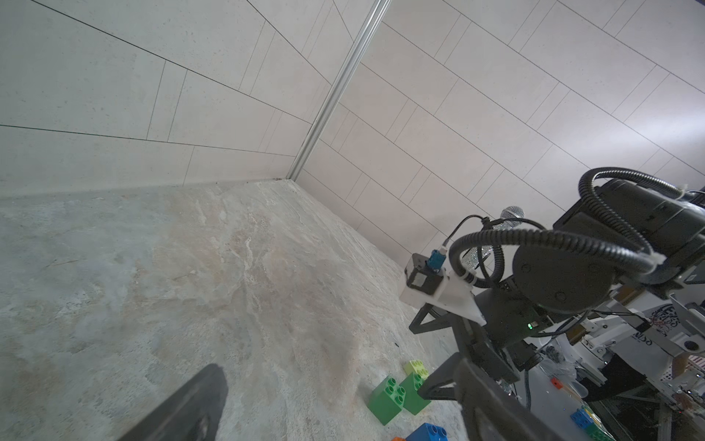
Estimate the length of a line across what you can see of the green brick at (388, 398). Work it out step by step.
True span ≈ 4.9 cm
Edges: (373, 413), (401, 387)
Span in pixels = √((401 − 373)² + (413 − 387)²) = 38 px
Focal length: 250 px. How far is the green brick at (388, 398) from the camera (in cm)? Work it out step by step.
Depth = focal length × true span / span in pixels = 250 × 4.9 / 38 = 32.2 cm
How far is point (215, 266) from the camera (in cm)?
37.8
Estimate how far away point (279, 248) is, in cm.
50.9
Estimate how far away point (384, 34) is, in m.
0.743
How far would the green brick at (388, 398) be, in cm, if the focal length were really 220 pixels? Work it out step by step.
Depth = focal length × true span / span in pixels = 220 × 4.9 / 38 = 28.4 cm
